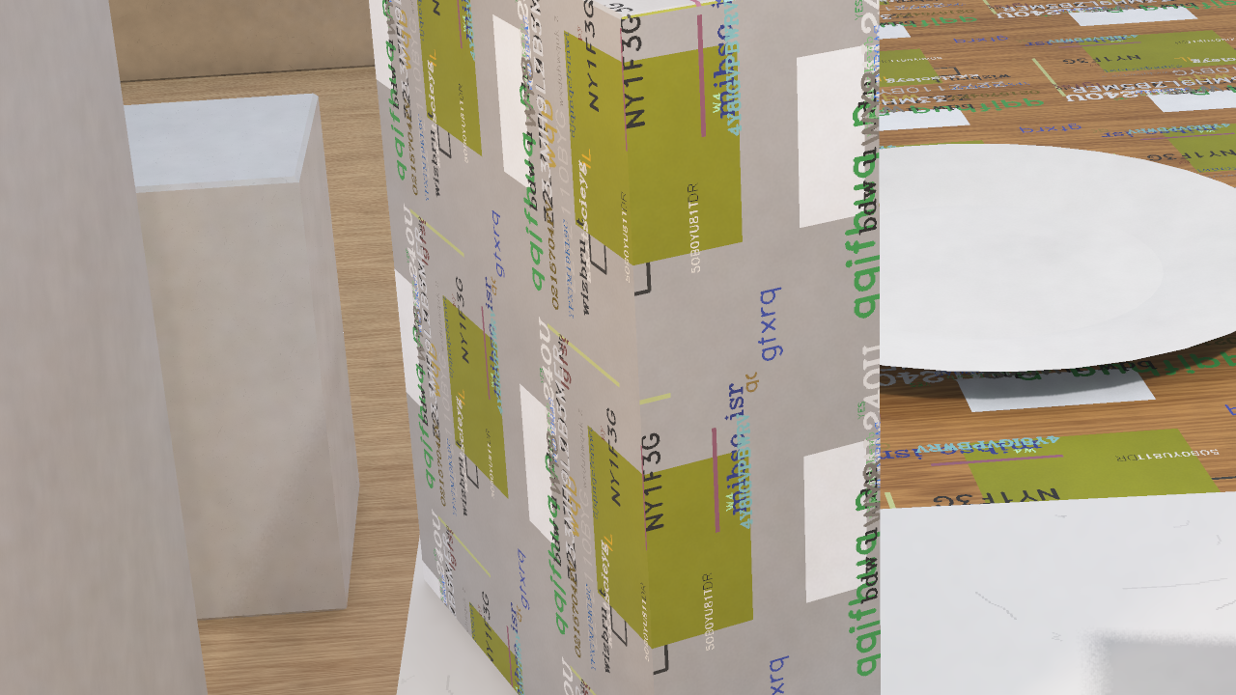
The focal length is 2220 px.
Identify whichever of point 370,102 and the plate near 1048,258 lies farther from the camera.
Point 370,102.

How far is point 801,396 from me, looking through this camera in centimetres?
53.9 cm.

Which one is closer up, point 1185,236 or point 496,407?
Point 496,407.

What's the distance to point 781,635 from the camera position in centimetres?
56.3 cm.

